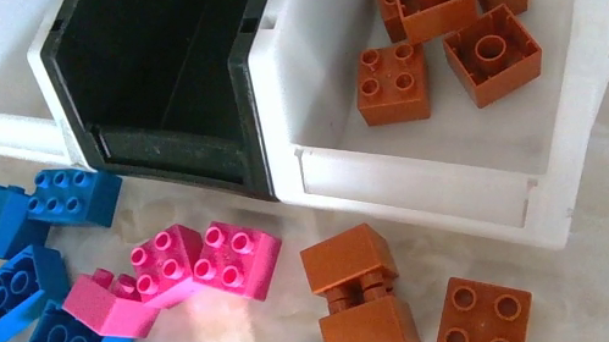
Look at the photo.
Ignore everything else; how wide is the pink brick at 105,303? Tell me briefly.
=> About 3.1 cm, judging by the image.
Let me know the depth of the black container at 148,44. Tell me briefly.
=> 27.5 cm.
Tell me: the pink brick at 105,303 or the white container at 485,185, which is nearer the camera? Tell me briefly.
=> The white container sits closer.
Check the length of the pink brick at 105,303. Tell me briefly.
=> Around 4.4 cm, longest side.
